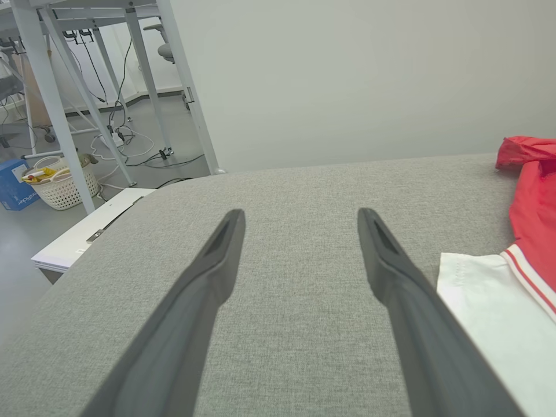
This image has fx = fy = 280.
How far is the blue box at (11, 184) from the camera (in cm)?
120.6
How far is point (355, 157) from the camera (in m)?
0.670
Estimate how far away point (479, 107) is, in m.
0.570
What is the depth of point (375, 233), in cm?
9.2
